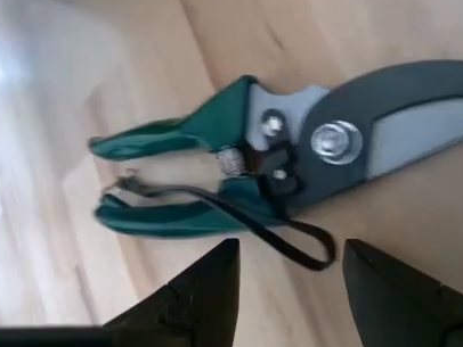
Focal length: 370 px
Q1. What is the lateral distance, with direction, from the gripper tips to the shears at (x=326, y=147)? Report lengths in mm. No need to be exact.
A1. 8 mm to the right.

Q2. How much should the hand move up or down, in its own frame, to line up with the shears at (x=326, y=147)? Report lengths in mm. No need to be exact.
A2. 32 mm up.

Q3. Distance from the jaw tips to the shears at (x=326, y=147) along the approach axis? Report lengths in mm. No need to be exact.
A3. 5 mm.

